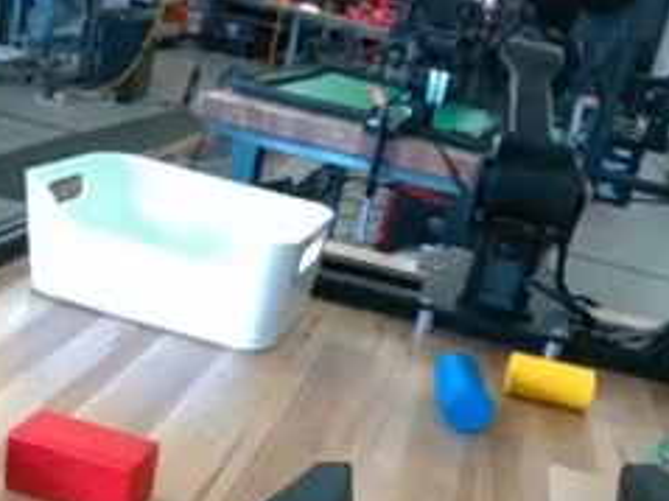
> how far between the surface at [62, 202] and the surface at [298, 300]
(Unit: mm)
around 187 mm
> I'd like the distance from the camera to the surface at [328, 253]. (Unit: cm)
around 84.0 cm
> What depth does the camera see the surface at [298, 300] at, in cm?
around 66.9 cm
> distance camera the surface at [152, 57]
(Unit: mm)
around 4692 mm
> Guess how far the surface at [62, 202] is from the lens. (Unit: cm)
around 69.3 cm
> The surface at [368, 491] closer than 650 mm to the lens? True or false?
true
